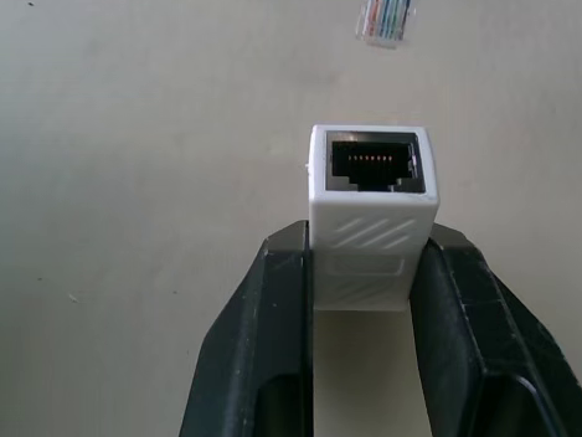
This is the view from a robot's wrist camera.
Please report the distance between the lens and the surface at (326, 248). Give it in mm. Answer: 85 mm
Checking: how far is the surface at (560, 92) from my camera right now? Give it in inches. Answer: 5.0 in
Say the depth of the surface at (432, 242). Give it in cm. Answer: 8.4 cm
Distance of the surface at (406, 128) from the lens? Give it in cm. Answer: 8.1 cm
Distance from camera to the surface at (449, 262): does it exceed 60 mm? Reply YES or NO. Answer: YES
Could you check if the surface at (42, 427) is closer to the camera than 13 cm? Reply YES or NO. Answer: YES
